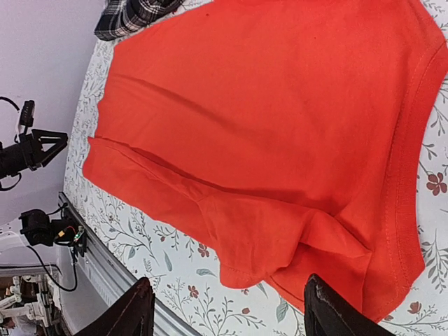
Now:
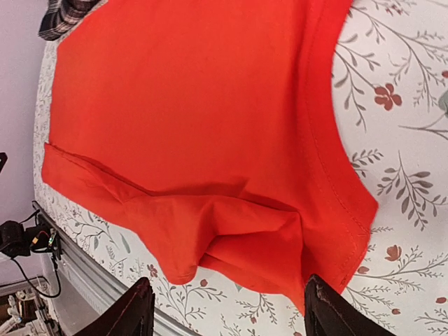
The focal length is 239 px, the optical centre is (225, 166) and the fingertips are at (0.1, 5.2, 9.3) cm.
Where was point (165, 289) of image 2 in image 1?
[203, 310]
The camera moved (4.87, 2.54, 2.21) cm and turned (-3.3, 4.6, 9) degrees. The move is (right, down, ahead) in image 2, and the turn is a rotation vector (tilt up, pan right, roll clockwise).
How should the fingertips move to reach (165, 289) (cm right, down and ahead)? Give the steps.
In image 1: (203, 310)
Lens distortion: too large to triangulate
Depth by eye ≈ 25.0 cm
Right of the camera ≈ -7.0 cm
Down from the camera ≈ 14.4 cm
From the fingertips = (right, down, depth) - fingertips = (-7.0, 14.4, 25.0) - (0.1, 5.2, 9.3) = (-7.1, 9.2, 15.7) cm
Between the fingers? no
